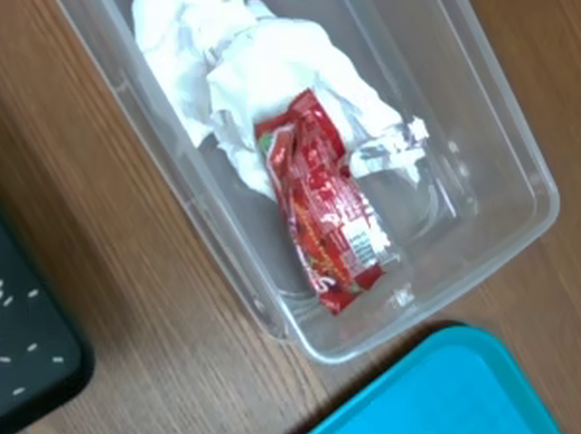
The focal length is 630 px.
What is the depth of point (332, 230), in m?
0.394
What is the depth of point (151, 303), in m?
0.408
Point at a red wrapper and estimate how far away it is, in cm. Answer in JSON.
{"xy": [340, 240], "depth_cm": 39.7}
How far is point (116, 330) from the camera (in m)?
0.401
